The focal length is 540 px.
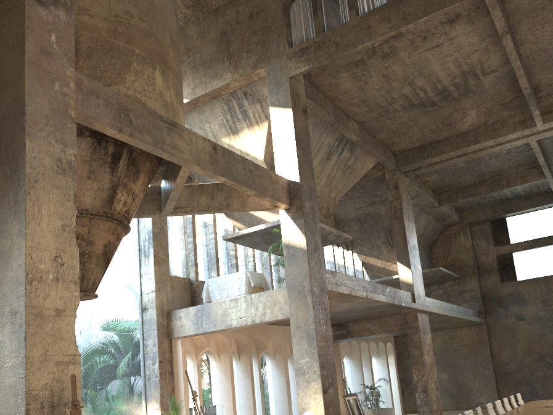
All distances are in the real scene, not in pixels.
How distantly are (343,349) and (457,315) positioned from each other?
15.6 feet

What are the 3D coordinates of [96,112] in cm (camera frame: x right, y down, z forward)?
(-255, -133, 801)

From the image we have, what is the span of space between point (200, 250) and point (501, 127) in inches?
894

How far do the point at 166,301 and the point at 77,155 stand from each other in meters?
6.24

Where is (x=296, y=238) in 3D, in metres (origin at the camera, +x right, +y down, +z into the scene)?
(0.43, 0.68, 11.91)

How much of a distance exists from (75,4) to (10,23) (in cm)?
263

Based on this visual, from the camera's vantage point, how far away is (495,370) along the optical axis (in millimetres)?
24168

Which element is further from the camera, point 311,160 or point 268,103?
point 268,103

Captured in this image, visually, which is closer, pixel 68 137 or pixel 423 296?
pixel 68 137

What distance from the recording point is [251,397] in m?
15.6

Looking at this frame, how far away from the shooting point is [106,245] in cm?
935

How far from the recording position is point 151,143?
881 centimetres

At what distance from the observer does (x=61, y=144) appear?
6213 millimetres

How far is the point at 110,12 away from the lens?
9.14m

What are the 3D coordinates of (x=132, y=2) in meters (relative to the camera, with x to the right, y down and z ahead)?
(-2.36, -3.34, 9.54)

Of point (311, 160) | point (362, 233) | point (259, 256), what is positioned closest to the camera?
point (311, 160)

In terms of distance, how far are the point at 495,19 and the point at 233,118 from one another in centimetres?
662

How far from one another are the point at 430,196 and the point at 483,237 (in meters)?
5.51

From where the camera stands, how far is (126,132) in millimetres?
8410

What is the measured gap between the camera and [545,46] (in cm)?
1377

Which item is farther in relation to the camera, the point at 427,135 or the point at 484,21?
the point at 427,135

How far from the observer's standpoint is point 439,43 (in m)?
13.3

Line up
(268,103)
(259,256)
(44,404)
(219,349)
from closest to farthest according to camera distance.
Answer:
(44,404)
(268,103)
(219,349)
(259,256)
